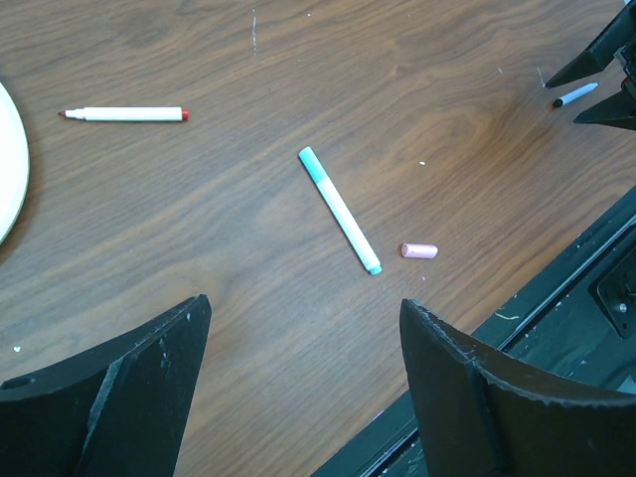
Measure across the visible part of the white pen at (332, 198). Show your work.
Real size ≈ 12.3 cm
Edge pixels: (303, 149), (377, 272)
Apparent size = sqrt((377 - 303)^2 + (272 - 149)^2) = 144 px
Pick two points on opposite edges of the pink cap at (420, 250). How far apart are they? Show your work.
Real size ≈ 3.4 cm
Edge pixels: (401, 250), (437, 250)
Apparent size = 437 - 401 = 36 px
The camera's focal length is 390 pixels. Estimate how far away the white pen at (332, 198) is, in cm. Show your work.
Distance from the camera = focal length * real size / apparent size = 390 * 12.3 / 144 = 33.3 cm
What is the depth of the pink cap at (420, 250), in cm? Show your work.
Distance from the camera = focal length * real size / apparent size = 390 * 3.4 / 36 = 36.8 cm
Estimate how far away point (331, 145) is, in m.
0.345
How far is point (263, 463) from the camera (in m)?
0.286
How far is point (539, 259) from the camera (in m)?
0.407
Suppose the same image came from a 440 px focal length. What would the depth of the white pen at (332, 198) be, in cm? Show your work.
Distance from the camera = focal length * real size / apparent size = 440 * 12.3 / 144 = 37.6 cm
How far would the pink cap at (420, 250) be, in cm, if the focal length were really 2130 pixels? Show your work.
Distance from the camera = focal length * real size / apparent size = 2130 * 3.4 / 36 = 201.2 cm
